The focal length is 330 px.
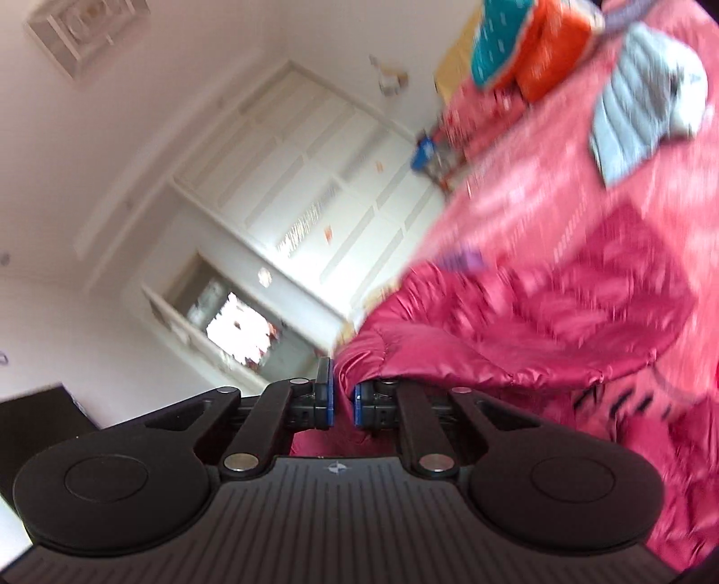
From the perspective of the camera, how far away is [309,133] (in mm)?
2609

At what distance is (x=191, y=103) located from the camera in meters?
2.107

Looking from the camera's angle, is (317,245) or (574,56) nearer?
(574,56)

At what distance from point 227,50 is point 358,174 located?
1508 millimetres

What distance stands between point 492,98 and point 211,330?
2805 mm

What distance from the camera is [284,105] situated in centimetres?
258.6

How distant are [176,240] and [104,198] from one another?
0.829 metres

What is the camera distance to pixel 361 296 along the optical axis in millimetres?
2643

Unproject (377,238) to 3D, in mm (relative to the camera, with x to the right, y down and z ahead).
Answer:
(210, -452, 2654)

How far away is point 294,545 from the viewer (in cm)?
4.2

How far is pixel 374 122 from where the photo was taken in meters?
2.652

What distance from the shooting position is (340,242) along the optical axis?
2.637 meters

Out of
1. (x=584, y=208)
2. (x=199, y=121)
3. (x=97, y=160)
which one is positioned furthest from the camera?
(x=199, y=121)

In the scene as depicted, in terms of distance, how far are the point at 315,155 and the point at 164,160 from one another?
1.266 meters

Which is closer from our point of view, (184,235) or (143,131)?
(143,131)

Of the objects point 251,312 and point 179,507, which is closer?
point 179,507

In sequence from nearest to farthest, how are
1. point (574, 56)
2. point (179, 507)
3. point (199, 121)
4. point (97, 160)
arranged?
point (179, 507)
point (574, 56)
point (97, 160)
point (199, 121)

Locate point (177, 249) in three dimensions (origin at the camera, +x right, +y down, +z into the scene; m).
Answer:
(-1.534, -0.412, 2.712)

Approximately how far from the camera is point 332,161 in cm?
262.9

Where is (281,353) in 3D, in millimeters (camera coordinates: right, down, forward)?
(-622, 515, 2959)

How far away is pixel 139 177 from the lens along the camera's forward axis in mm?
2180

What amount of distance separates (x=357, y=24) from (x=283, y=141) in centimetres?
117.6

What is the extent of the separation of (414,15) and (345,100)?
1.278m
